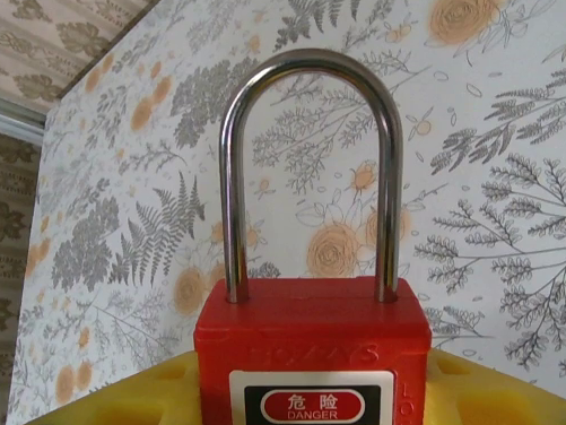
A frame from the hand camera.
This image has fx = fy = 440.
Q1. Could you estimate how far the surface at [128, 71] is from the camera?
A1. 56 centimetres

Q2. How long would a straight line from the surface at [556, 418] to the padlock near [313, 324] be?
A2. 4 centimetres

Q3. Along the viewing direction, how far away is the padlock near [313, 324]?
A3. 7 centimetres

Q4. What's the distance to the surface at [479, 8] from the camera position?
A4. 26 centimetres

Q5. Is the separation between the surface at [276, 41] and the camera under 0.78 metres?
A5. Yes

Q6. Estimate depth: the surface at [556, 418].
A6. 7 centimetres

